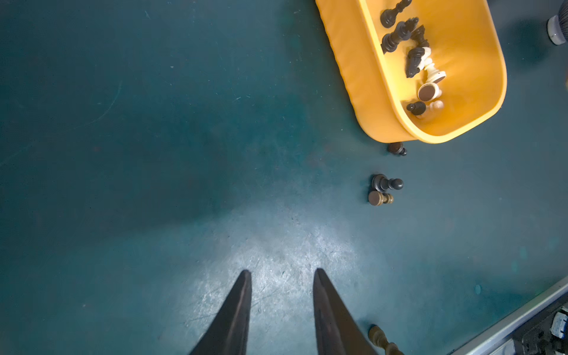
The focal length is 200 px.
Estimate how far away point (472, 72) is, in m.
0.23
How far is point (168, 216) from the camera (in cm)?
16.6
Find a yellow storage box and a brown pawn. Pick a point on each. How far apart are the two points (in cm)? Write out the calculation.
Yellow storage box: pixel (460, 36), depth ~ 23.0 cm
Brown pawn: pixel (377, 197), depth ~ 21.7 cm
Difference across the image ~ 20.2 cm
Depth difference = 23.0 - 21.7 = 1.3 cm
Total distance = sqrt(difference across the image**2 + depth difference**2) = sqrt(20.2**2 + 1.3**2) = 20.2 cm
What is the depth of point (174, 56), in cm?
17.5
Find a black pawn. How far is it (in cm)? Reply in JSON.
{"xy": [389, 14], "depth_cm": 23.7}
